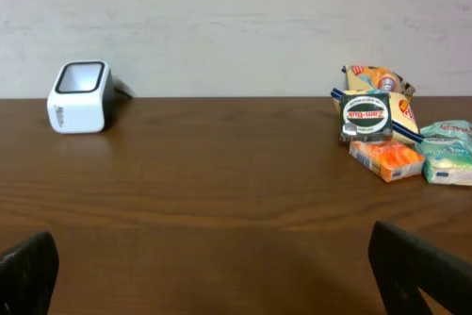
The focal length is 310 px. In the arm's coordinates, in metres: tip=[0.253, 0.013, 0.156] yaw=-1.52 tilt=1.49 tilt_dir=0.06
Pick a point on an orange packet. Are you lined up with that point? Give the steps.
Orange packet: pixel (386, 157)
Going straight down, the gripper lands: below the image
Gap right in the image ~ 0.216 m
Gap up in the image ~ 0.258 m
Image right, in the arm's axes = (cos(yaw), sin(yaw)) = (cos(-1.52), sin(-1.52)) = (0.051, -0.999)
Image up, in the arm's axes = (-sin(yaw), cos(yaw)) = (0.999, 0.051)
Move = gap right * image right + gap up * image up = 0.216 * (0.051, -0.999) + 0.258 * (0.999, 0.051) = (0.269, -0.203) m
Target = tip + move = (0.253, 0.013) + (0.269, -0.203) = (0.522, -0.190) m
Length of the move = sqrt(0.269**2 + (-0.203)**2) = 0.337 m
Lined up (within 0.02 m)? 0.337 >= 0.02, so no
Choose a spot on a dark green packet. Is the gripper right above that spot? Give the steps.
Dark green packet: pixel (366, 118)
Going straight down, the gripper lands: below the image
Gap right in the image ~ 0.209 m
Gap up in the image ~ 0.314 m
Image right, in the arm's axes = (cos(yaw), sin(yaw)) = (cos(-1.52), sin(-1.52)) = (0.051, -0.999)
Image up, in the arm's axes = (-sin(yaw), cos(yaw)) = (0.999, 0.051)
Move = gap right * image right + gap up * image up = 0.209 * (0.051, -0.999) + 0.314 * (0.999, 0.051) = (0.324, -0.193) m
Target = tip + move = (0.253, 0.013) + (0.324, -0.193) = (0.577, -0.180) m
Length of the move = sqrt(0.324**2 + (-0.193)**2) = 0.377 m
Lined up (within 0.02 m)? 0.377 >= 0.02, so no
